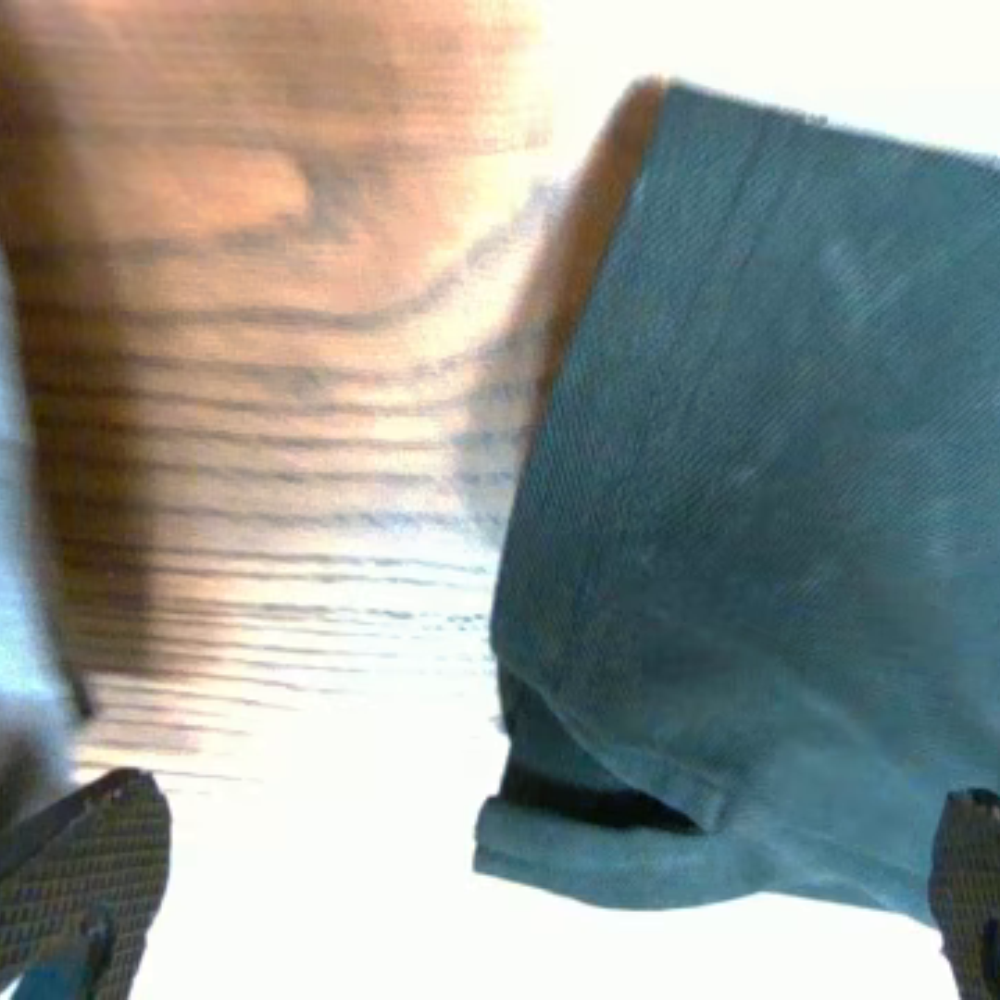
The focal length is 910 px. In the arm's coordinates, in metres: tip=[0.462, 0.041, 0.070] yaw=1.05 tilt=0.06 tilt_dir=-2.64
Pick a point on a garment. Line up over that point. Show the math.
Garment: at (976, 523)
Spot straight below the gripper: (572, 517)
Gap right in the image ≈ 0.070 m
Gap up in the image ≈ 0.003 m
Image right, in the arm's axes = (cos(yaw), sin(yaw)) = (cos(1.05), sin(1.05)) = (0.498, 0.867)
Image up, in the arm's axes = (-sin(yaw), cos(yaw)) = (-0.867, 0.498)
Move = gap right × image right + gap up × image up = 0.070 × (0.498, 0.867) + 0.003 × (-0.867, 0.498) = (0.032, 0.062) m
Goal = tip + move = (0.462, 0.041) + (0.032, 0.062) = (0.494, 0.103) m
Length of the move = √(0.032² + 0.062²) = 0.070 m
Already lined up (within 0.02 m)? 0.070 ≥ 0.02, so no
